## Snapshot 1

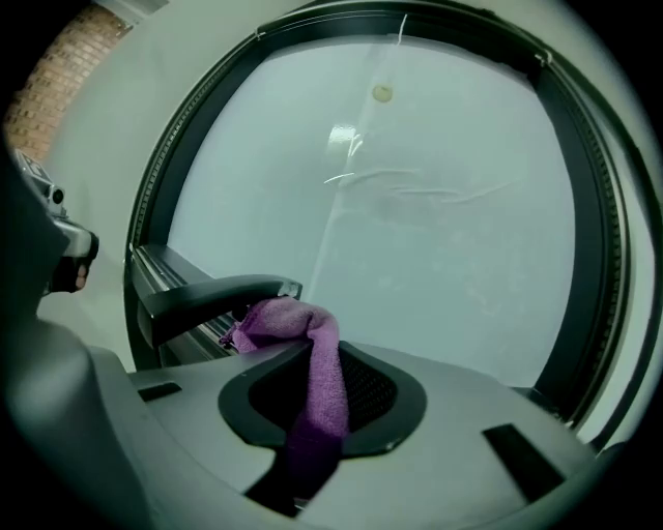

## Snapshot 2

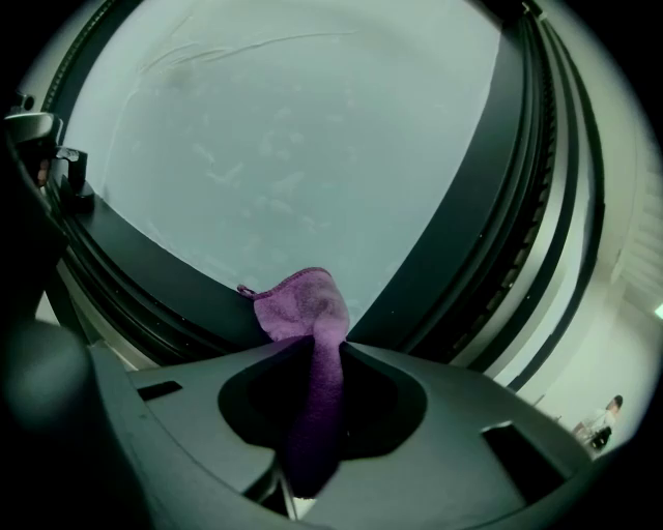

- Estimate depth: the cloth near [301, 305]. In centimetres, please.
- ~12.2 centimetres
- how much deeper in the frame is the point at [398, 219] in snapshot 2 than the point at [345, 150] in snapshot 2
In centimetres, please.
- ~2.1 centimetres
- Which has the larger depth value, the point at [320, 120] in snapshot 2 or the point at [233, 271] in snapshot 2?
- the point at [233, 271] in snapshot 2
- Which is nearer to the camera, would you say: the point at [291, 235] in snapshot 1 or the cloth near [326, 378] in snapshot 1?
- the cloth near [326, 378] in snapshot 1
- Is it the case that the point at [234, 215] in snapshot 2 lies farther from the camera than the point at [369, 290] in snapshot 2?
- no
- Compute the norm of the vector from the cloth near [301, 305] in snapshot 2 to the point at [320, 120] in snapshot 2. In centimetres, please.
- ~14.1 centimetres
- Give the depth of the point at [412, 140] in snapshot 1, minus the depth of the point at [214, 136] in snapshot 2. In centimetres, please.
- 6.4 centimetres
